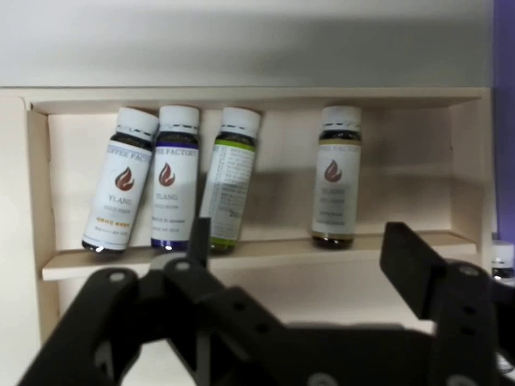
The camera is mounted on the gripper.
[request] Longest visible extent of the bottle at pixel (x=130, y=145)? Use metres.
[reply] 0.079m
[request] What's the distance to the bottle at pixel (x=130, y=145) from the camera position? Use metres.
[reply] 0.207m
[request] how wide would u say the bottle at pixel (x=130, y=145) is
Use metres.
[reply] 0.023m
